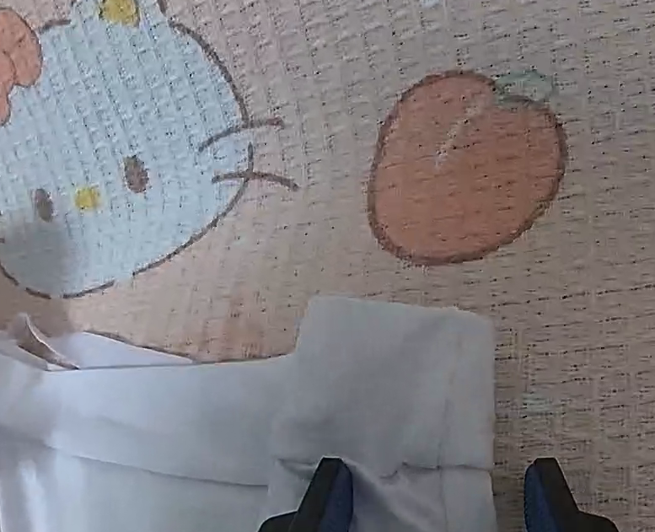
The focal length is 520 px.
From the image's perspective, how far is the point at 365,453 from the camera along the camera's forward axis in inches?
4.76

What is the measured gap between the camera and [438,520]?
110 millimetres

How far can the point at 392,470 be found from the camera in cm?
11.7

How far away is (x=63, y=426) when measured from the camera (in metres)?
0.19

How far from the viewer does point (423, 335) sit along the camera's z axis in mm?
128
